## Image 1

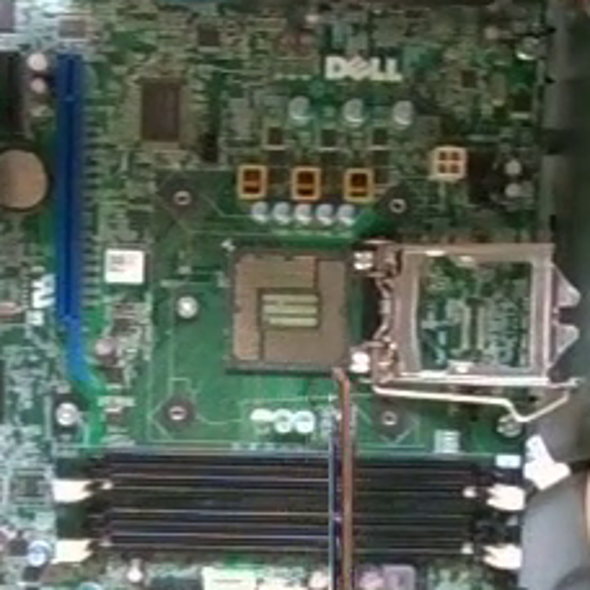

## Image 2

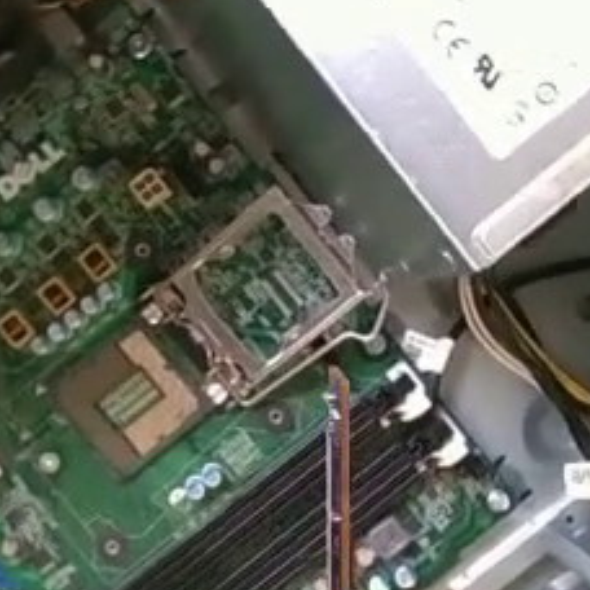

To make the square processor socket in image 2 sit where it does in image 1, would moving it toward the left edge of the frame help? no
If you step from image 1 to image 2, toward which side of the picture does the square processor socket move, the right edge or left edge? left edge
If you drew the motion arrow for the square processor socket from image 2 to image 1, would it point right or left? right
